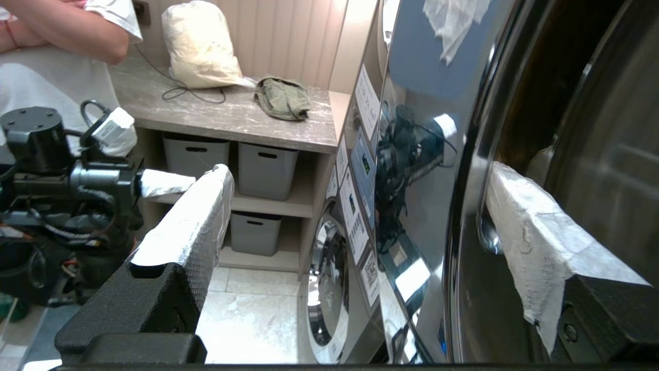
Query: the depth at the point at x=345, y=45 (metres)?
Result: It's about 1.548 metres away.
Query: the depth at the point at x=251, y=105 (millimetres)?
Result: 1387 millimetres from the camera.
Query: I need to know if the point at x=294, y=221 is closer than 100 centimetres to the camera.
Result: no
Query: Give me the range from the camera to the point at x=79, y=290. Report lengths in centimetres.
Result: The depth is 58.9 centimetres.
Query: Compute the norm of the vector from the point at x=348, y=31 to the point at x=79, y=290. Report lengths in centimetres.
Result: Around 138.1 centimetres, point to point.
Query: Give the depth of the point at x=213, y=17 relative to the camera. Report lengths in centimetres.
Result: It's 133.7 centimetres away.
